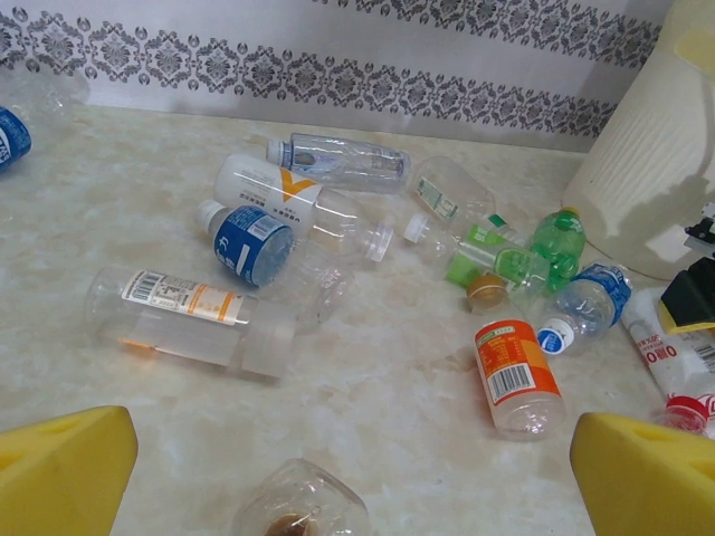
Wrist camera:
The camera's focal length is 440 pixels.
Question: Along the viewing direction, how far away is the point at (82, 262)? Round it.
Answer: approximately 39 centimetres

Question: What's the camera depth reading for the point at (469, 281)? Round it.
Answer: approximately 48 centimetres

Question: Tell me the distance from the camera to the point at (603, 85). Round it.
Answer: approximately 77 centimetres

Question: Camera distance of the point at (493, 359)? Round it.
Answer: approximately 38 centimetres

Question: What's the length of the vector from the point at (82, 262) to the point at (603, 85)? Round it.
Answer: approximately 85 centimetres

